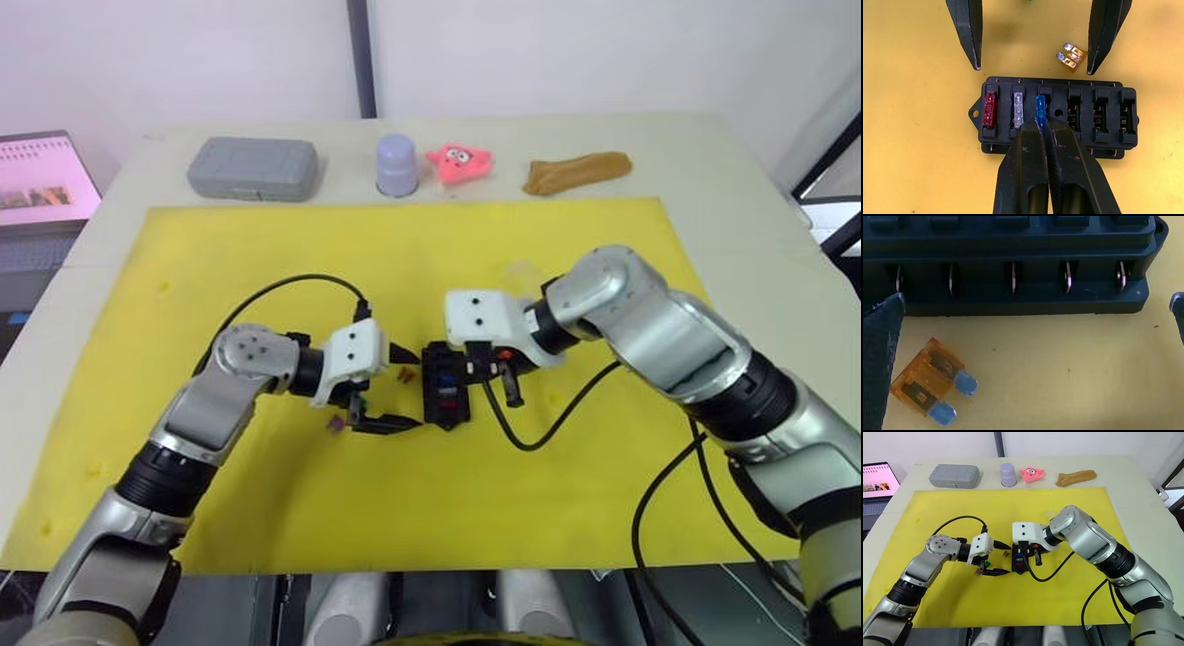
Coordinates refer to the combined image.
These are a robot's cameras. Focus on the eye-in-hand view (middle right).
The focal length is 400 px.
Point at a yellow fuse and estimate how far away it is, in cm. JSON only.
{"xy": [931, 387], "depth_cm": 10.5}
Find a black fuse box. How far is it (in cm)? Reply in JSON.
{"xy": [981, 235], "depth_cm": 10.0}
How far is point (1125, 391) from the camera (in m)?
0.104
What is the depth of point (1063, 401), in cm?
10.4
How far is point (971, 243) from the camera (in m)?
0.102
